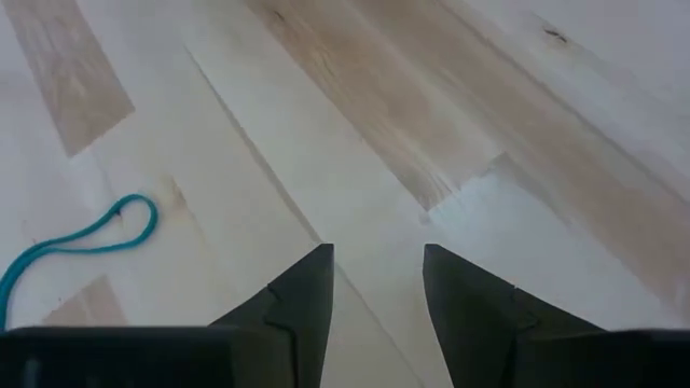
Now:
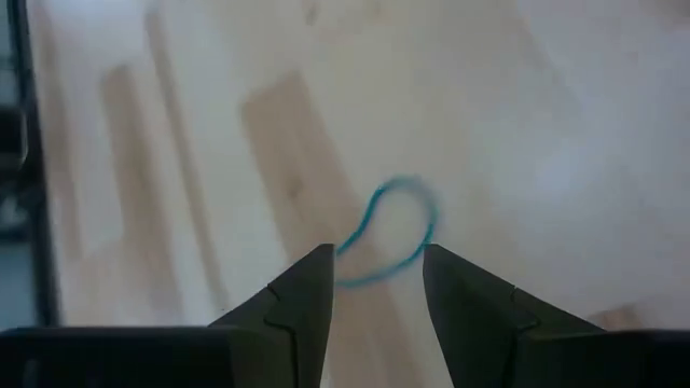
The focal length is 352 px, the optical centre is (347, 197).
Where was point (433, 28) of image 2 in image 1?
[235, 224]
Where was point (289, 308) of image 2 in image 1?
on the gripper
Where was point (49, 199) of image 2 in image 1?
out of view
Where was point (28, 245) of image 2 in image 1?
out of view
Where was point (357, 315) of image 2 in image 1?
out of view
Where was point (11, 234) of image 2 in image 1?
out of view
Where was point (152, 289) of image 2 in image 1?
out of view
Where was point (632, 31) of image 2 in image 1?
[395, 219]
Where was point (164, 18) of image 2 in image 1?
out of view
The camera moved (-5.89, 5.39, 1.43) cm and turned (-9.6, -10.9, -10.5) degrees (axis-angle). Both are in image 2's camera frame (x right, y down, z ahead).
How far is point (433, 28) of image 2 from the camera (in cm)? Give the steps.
Same point in image 1: (235, 224)
Lens distortion: small
With the camera's turn undone = (235, 224) rotated by (9.6, 10.9, 10.5) degrees = (307, 151)
Parallax in x = 307 − 433 = -126 px
Pixels from centre = 307 − 347 = -40 px
Depth = (focal length × move right − pixels from centre × move ahead) ÷ parallax = (352 × (-5.89) − (-40) × 1.43) ÷ (-126) = (-2073.28 − (-57.2)) ÷ (-126) = -2016.08 ÷ (-126) = 16.0 cm
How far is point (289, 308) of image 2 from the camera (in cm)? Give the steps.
Same point in image 1: it moves with the camera, so can't triangulate
Estimated depth ≈ 6.5 cm
